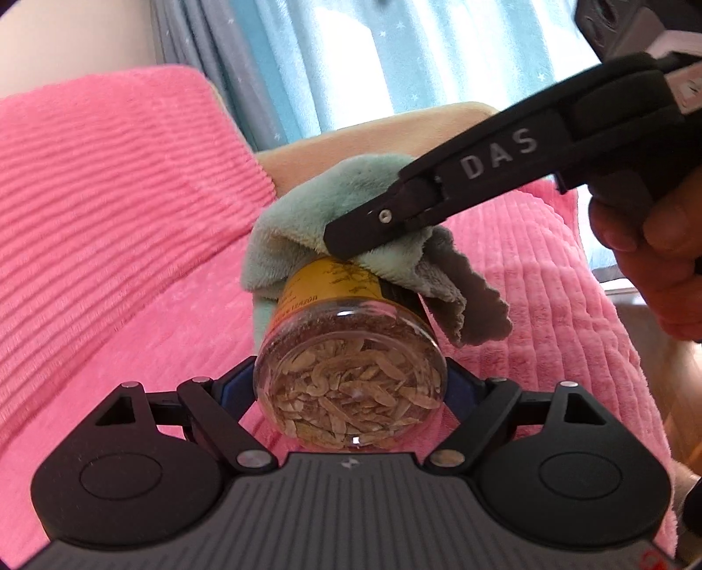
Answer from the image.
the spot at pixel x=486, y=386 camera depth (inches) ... 3.9
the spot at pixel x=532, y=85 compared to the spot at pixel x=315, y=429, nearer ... spot at pixel x=315, y=429
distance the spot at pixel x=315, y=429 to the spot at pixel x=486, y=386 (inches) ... 2.6
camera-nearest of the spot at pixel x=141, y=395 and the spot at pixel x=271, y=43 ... spot at pixel x=141, y=395
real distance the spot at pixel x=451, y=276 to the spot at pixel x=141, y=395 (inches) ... 5.4
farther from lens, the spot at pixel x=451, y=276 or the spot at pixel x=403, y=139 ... spot at pixel x=403, y=139
